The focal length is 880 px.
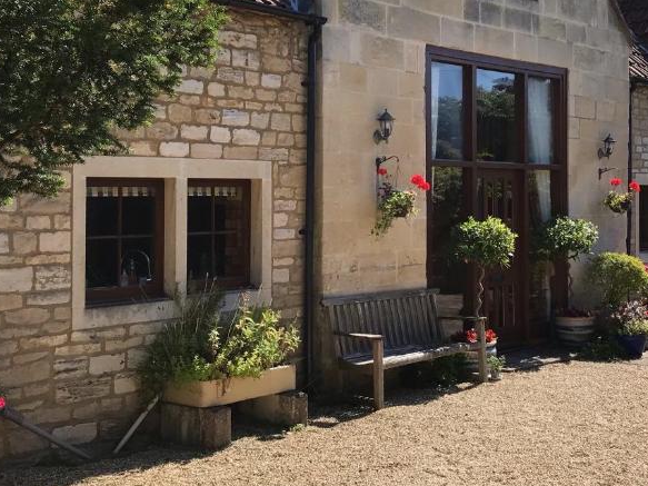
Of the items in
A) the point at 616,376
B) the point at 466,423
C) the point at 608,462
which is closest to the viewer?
the point at 608,462

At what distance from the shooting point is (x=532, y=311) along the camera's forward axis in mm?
11939

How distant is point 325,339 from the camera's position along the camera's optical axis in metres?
9.02

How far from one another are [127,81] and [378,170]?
5.21m

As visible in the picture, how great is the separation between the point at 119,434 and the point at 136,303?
3.53ft

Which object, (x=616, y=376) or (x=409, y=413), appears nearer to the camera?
(x=409, y=413)

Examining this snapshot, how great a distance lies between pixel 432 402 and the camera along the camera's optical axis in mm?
8975

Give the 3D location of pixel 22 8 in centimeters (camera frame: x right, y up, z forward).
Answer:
(-136, 107, 410)

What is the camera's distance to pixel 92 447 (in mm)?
7466

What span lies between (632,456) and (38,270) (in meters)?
4.89

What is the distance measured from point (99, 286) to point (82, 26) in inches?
147

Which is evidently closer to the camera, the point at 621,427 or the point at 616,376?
the point at 621,427

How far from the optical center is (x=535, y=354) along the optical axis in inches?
447

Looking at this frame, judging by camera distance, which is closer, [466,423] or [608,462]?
[608,462]

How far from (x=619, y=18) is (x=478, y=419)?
732 centimetres

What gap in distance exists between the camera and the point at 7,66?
420 cm

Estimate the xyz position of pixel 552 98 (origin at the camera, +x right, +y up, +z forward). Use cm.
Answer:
(316, 199, 1190)

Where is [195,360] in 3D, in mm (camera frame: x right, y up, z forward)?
(-1046, -959, 7504)

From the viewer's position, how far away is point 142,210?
26.4ft

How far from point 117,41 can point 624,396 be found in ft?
22.2

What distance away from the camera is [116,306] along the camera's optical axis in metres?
7.57

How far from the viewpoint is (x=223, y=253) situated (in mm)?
8676

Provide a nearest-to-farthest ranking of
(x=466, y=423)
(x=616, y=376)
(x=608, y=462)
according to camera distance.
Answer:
1. (x=608, y=462)
2. (x=466, y=423)
3. (x=616, y=376)
